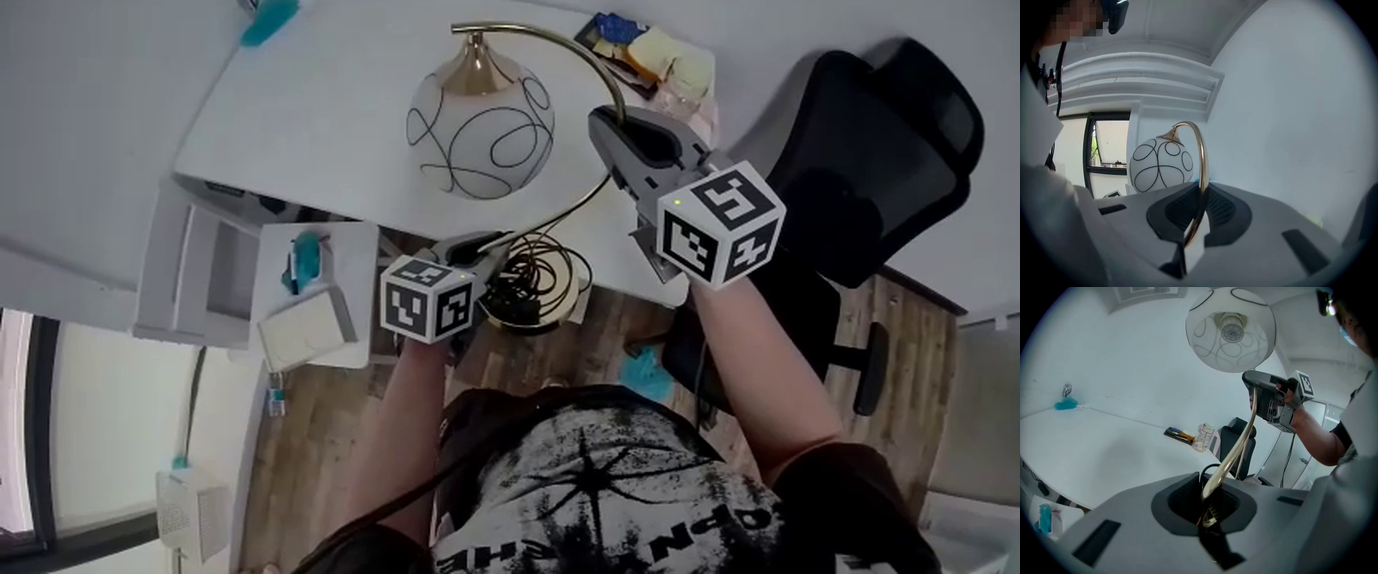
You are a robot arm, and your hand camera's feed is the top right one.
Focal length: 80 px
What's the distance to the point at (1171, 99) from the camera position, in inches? 42.2 inches
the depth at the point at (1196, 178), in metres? 1.062 metres
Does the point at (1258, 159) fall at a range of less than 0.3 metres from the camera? no
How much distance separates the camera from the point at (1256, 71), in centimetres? 47.7 centimetres
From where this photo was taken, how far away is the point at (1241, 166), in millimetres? 663 millimetres
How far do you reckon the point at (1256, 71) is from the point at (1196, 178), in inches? 50.8 inches
